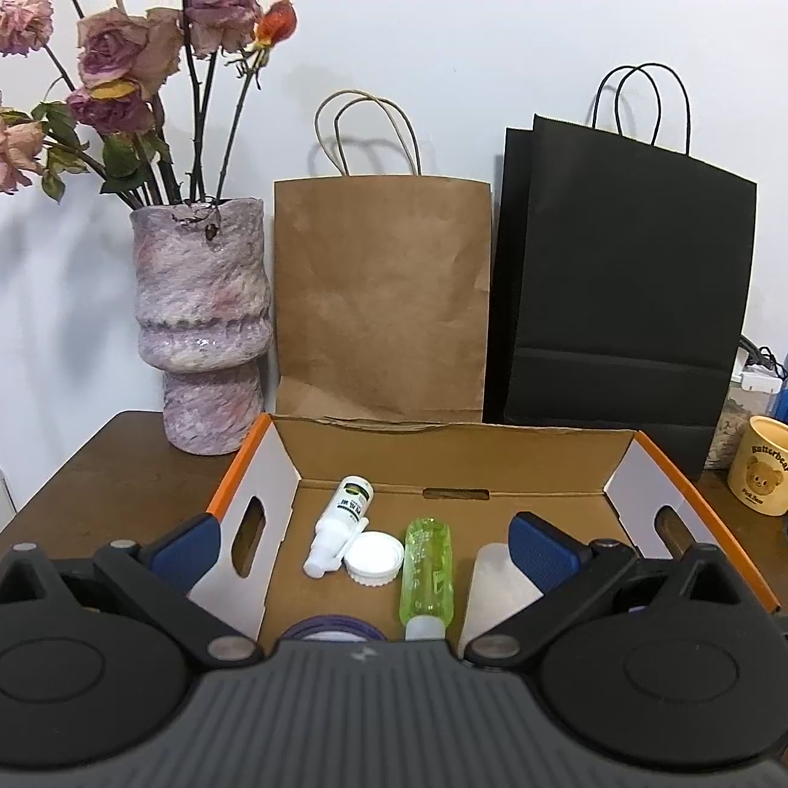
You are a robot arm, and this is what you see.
Input: Does a 10 mm opening suffice to grasp the white bottle at x=342, y=520 across its width? Yes or no?
Output: No
Input: How far does the camera sit from the green bottle at x=427, y=576?
Output: 259 mm
Input: how far away is the white bottle at x=342, y=520 from the white cap at x=423, y=627
Output: 105 mm
